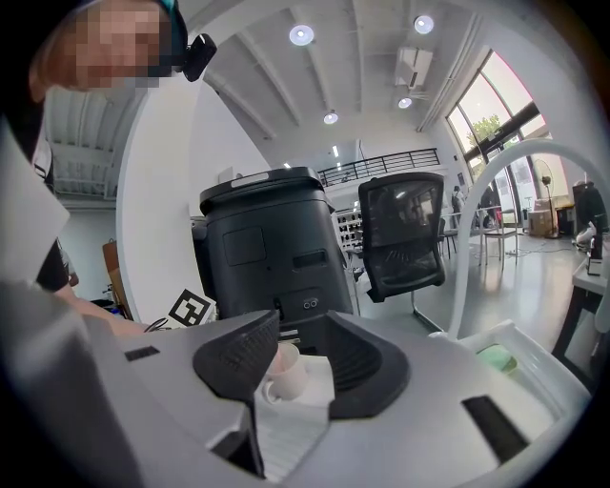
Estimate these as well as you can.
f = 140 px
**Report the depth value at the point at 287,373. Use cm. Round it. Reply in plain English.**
It's about 20 cm away.

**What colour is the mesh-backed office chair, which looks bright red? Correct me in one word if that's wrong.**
Black

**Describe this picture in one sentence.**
A fisheye view past a gripper's two dark ridged jaws shows a small pale cup-like object between them, with a large black machine, a mesh-backed chair and a bright, high-ceilinged room with tall windows beyond.

